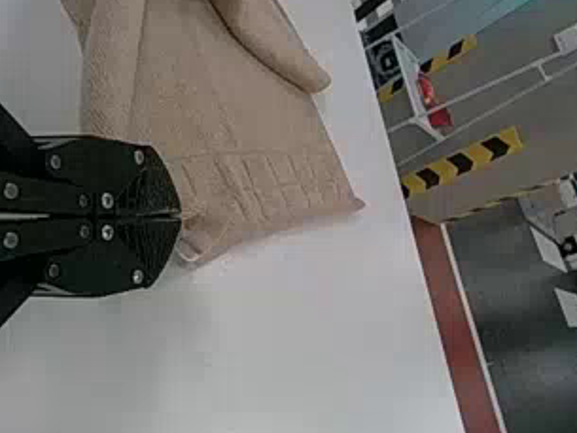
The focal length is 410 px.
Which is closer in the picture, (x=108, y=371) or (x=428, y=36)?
(x=108, y=371)

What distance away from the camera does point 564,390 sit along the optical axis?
3.941 meters

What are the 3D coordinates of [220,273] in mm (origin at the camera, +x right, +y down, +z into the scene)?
(-46, 38, 283)

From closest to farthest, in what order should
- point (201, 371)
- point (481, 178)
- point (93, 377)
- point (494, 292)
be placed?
1. point (93, 377)
2. point (201, 371)
3. point (481, 178)
4. point (494, 292)

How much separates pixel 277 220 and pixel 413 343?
213mm

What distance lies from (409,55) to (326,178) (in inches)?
82.02

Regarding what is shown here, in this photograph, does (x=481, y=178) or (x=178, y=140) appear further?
(x=481, y=178)

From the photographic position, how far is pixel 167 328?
0.790 ft

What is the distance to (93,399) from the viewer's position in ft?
0.662

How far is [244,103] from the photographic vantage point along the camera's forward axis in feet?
1.195

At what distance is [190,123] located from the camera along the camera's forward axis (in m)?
0.303

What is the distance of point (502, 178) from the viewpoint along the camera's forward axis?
7.490ft

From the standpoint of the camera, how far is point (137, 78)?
0.943 ft

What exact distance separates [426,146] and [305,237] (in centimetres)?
201.8

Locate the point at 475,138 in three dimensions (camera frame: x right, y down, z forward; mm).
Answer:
(967, -401, 2051)

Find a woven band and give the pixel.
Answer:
(269, 182)

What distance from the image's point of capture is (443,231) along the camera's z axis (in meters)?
3.032

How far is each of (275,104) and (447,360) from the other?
2321 mm
